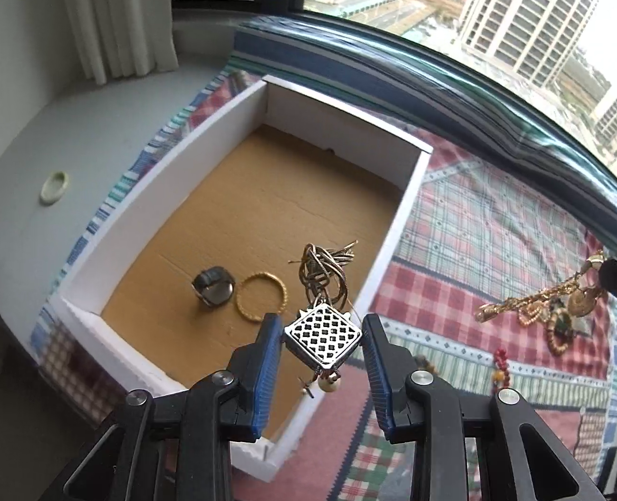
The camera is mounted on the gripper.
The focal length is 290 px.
Input: Along the viewing direction, how far away is the patchwork plaid cloth located at x=489, y=218 (centimetres)? Just the number.
Output: 49.0
Input: Can you tell how far the surface at x=516, y=55 is from the camera (centimetres)? Just the number.
Output: 45.9
Input: For this photo, is the surface at x=284, y=9 or the surface at x=105, y=180 closer to the camera?
Output: surface at x=105, y=180
Input: Check which of the surface at x=539, y=386 and the surface at x=152, y=122 is farther from the camera.
Output: surface at x=152, y=122
Input: So how far away from us is the surface at x=487, y=42 in this picture (centimetres)? Just the number.
Output: 47.3
Input: Along the viewing direction, how far away is the surface at x=528, y=325 (centimetres)? Just the number.
Output: 39.8
